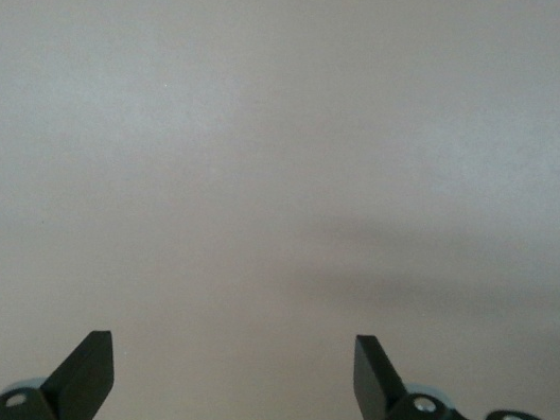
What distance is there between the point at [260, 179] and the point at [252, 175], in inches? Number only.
0.5
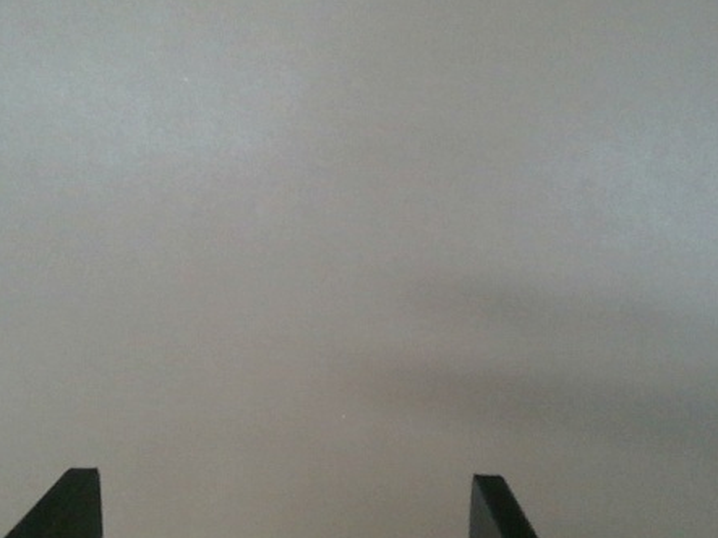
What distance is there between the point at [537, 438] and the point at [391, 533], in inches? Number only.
6.8
